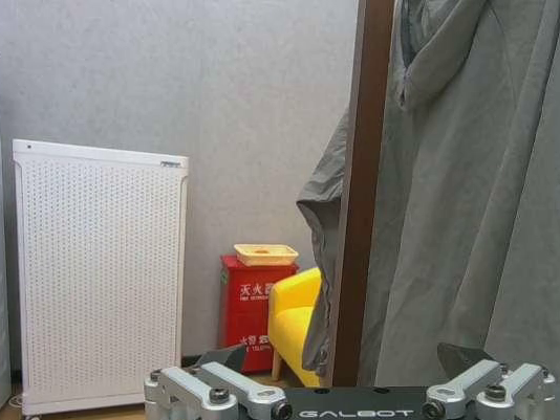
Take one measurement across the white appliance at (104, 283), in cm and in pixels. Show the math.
Physical span ~ 93.7 cm
Edge pixels: (100, 149), (108, 406)
Span in pixels = sqrt((108 - 100)**2 + (406 - 149)**2) = 257 px
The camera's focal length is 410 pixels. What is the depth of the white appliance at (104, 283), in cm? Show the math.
Distance = focal length * physical span / span in pixels = 410 * 93.7 / 257 = 149.5 cm
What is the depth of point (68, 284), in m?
1.403
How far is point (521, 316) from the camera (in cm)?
32.0
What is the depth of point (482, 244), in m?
0.352
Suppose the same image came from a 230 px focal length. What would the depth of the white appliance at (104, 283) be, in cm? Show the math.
Distance = focal length * physical span / span in pixels = 230 * 93.7 / 257 = 83.9 cm
